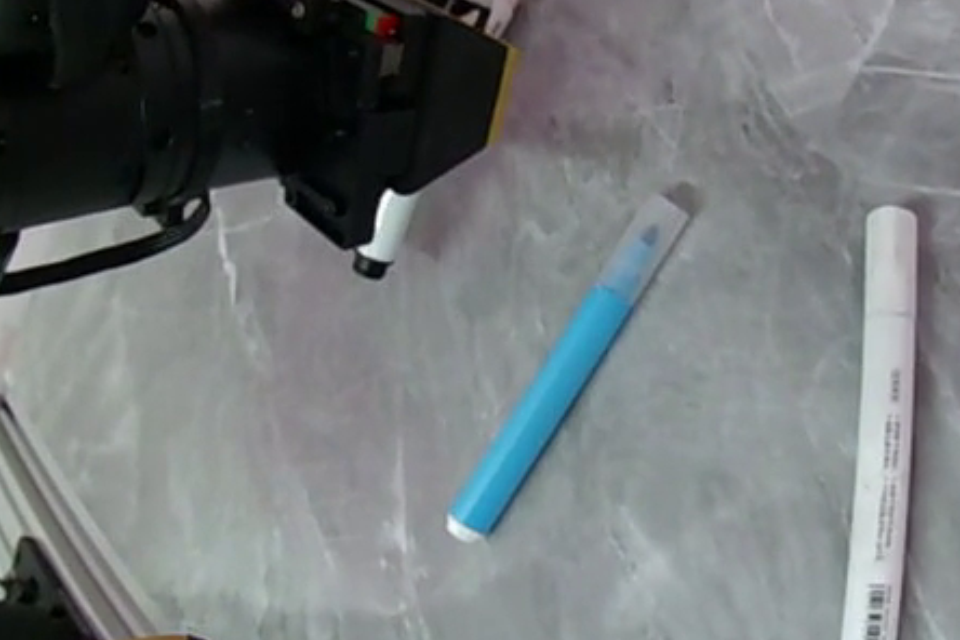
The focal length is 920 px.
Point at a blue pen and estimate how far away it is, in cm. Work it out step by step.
Location: (662, 221)
Edge pixels: (460, 536), (673, 203)
Apparent size = sqrt((673 - 460)^2 + (536 - 203)^2) = 395 px
Real size ≈ 13.2 cm
Depth = focal length * real size / apparent size = 920 * 13.2 / 395 = 30.7 cm
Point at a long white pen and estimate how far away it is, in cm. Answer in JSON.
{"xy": [891, 230], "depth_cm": 25.0}
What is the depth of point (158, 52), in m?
0.20
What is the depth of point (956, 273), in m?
0.25
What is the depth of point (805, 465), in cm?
25.6
